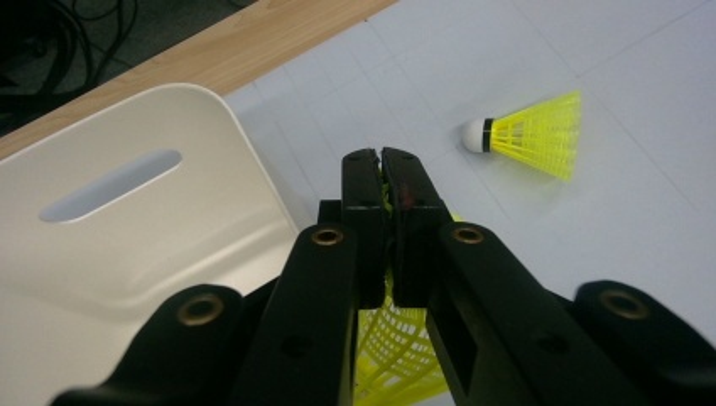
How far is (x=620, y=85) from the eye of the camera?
0.993 ft

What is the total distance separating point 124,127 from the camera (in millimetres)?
179

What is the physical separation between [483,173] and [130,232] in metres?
0.27

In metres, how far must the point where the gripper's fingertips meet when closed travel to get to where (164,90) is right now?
0.12

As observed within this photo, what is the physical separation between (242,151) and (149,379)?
189 mm

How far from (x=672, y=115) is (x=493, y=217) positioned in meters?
0.17

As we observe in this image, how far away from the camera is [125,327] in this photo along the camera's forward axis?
0.28m

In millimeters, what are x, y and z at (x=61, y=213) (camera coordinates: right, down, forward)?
(-173, 6, 211)

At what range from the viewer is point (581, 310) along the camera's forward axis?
63 mm

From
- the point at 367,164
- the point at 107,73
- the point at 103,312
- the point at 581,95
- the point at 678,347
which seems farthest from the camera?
the point at 107,73

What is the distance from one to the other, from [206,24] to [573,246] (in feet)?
4.19

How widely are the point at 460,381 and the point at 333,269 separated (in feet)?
0.11

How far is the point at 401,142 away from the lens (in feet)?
1.01

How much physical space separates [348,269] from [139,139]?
0.17m

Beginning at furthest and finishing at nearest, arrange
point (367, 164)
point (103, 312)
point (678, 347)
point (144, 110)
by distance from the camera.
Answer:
point (103, 312)
point (144, 110)
point (367, 164)
point (678, 347)

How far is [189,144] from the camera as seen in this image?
209 mm

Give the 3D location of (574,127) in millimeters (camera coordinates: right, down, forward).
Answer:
(146, -51, 246)

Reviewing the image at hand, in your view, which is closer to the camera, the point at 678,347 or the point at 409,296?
the point at 678,347

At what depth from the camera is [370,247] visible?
8.9cm

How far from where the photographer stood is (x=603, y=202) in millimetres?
280

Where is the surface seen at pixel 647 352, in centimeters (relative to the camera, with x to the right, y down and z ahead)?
(4.2, 2.1, 5.2)

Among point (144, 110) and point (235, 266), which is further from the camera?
point (235, 266)

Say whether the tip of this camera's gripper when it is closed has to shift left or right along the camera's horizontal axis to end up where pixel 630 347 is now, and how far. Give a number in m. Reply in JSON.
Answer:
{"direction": "right", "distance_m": 0.036}

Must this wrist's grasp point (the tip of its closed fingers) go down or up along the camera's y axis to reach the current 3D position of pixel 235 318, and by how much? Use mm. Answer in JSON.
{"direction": "down", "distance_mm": 24}

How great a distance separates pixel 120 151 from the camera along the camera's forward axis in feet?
0.63

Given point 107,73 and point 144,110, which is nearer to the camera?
point 144,110

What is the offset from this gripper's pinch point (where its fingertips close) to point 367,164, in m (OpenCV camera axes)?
(-0.002, -0.007, 0.006)
